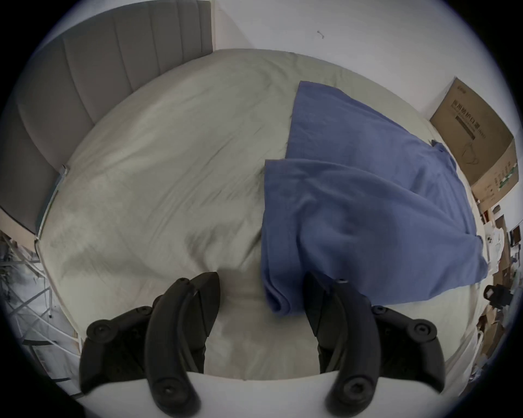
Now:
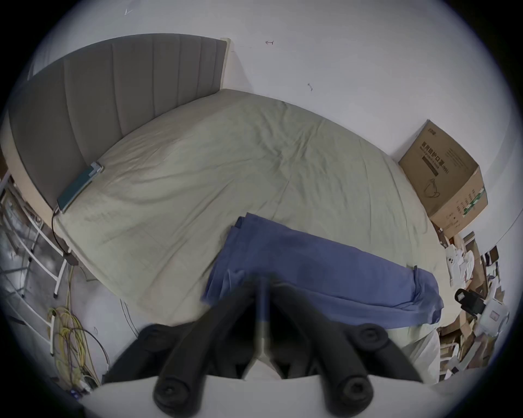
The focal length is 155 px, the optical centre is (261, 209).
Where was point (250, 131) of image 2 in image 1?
[255, 76]
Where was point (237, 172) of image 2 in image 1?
[239, 124]
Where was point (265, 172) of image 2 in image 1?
[288, 119]
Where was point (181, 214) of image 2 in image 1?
[138, 218]
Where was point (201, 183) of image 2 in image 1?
[174, 153]
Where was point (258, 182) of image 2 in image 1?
[279, 135]
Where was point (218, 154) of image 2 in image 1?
[207, 106]
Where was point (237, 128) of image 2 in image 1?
[236, 75]
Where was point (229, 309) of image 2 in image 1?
on the gripper
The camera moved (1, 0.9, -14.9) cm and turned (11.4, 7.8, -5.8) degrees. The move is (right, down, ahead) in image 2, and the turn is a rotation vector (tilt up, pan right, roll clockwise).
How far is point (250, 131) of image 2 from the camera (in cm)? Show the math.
Match in image 1: (255, 76)
Lens distortion: too large to triangulate
Depth: about 46.8 cm
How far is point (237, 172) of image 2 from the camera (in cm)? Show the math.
Match in image 1: (239, 124)
Lens distortion: too large to triangulate
Depth: about 33.5 cm
